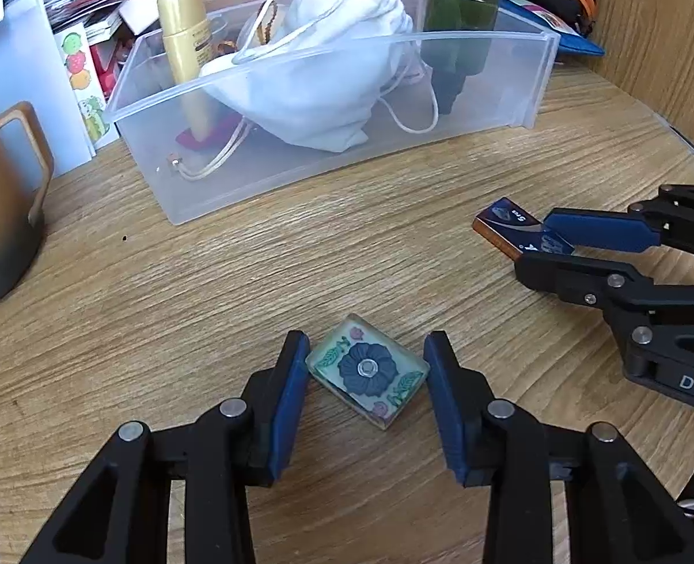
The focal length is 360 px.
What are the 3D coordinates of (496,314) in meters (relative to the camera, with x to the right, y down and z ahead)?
(0.062, 0.014, 0.138)

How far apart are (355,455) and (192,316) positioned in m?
0.086

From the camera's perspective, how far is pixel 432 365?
107 millimetres

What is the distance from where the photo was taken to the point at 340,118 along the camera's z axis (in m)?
0.162

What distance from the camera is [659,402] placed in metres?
0.105

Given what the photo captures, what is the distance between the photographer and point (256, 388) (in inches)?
3.66

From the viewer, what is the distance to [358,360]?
117mm

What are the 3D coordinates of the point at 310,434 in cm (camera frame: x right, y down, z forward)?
(-1.3, 5.3, 11.5)

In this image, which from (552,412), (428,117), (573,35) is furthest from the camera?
(573,35)

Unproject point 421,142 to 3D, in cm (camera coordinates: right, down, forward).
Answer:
(4.4, -8.3, 19.8)

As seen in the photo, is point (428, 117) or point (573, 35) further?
point (573, 35)

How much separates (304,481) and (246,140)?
0.142 metres

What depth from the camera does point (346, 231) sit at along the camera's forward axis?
0.165 metres

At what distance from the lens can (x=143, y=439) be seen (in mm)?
68

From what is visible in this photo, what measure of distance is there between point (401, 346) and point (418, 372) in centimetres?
1.1

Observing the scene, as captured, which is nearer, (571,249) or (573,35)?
(571,249)

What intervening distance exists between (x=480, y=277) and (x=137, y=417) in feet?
0.512

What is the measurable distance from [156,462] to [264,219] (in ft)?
0.416

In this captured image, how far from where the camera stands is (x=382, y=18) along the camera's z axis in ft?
0.434

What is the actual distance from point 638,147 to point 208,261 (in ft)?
1.107

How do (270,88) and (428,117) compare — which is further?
(428,117)

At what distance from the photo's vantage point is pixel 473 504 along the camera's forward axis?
0.098 m

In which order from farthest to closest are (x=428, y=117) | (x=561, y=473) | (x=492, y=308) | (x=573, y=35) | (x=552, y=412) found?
1. (x=573, y=35)
2. (x=428, y=117)
3. (x=492, y=308)
4. (x=552, y=412)
5. (x=561, y=473)
